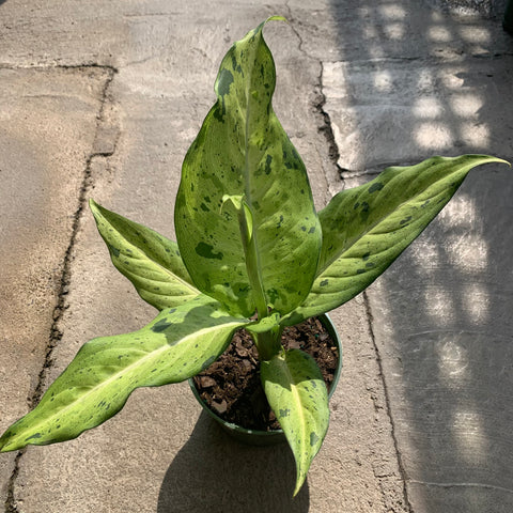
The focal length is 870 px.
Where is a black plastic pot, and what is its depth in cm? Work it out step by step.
Position in the image: (278, 433)
Endpoints: (230, 435), (341, 345)
Size in pixels = sqrt((341 - 230)^2 + (435 - 345)^2) = 143 px
True size ≈ 14.2 cm
Distance = focal length * true size / size in pixels = 870 * 14.2 / 143 = 86.4 cm
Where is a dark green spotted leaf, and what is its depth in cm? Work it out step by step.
Position in the image: (252, 183)
Endpoints: (237, 42), (252, 311)
Size in pixels = sqrt((252 - 237)^2 + (311 - 42)^2) = 269 px
True size ≈ 21.9 cm
Distance = focal length * true size / size in pixels = 870 * 21.9 / 269 = 70.8 cm
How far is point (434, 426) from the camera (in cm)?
95.7
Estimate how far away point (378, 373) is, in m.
0.994
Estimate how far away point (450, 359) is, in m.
1.004
